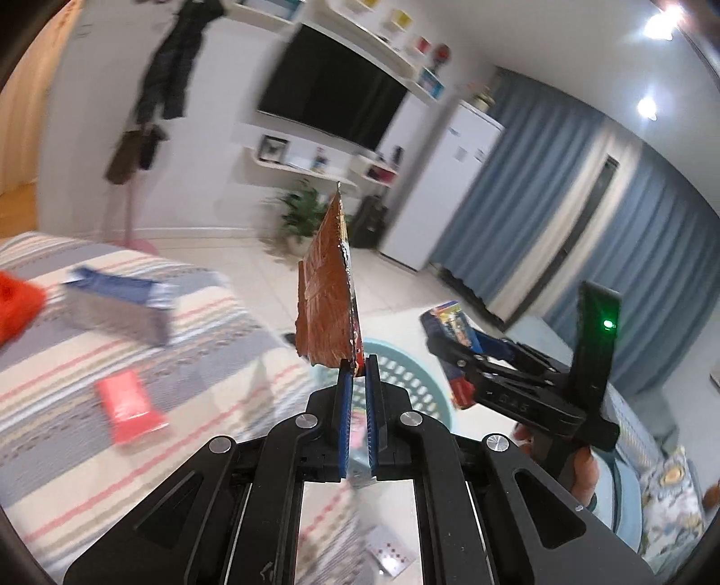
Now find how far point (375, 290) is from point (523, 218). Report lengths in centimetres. 146.5
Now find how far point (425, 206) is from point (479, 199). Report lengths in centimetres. 55.5
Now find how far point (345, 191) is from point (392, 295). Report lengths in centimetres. 90.3
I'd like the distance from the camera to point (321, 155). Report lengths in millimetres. 1768
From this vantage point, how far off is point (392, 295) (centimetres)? 208.5
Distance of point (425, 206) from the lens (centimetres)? 229.2
